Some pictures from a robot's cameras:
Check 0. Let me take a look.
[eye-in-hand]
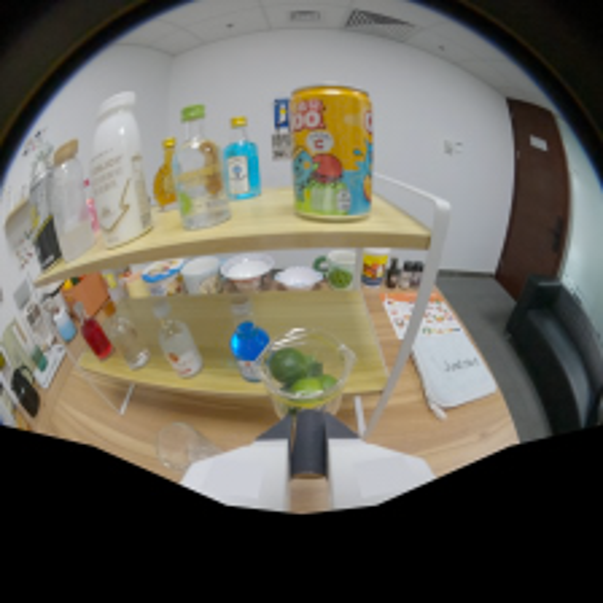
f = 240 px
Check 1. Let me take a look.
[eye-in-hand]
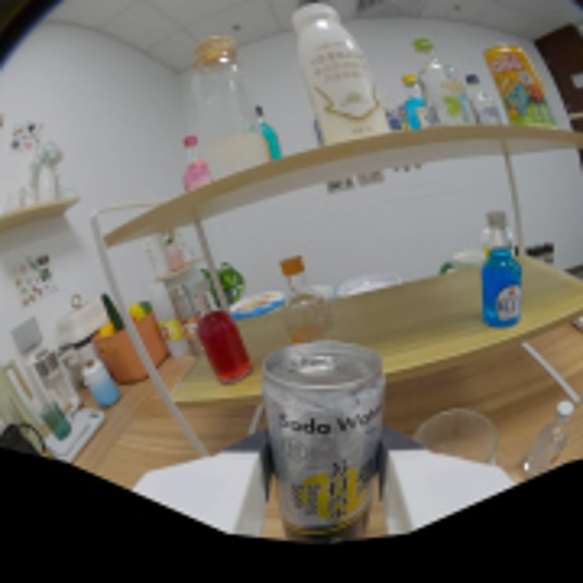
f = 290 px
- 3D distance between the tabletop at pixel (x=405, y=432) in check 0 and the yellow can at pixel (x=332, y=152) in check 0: 0.40 meters.
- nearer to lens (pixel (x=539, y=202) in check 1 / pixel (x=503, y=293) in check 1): Pixel (x=503, y=293) in check 1.
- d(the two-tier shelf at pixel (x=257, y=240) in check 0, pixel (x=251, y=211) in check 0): 0.06 meters.
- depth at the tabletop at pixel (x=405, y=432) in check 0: 0.33 meters.
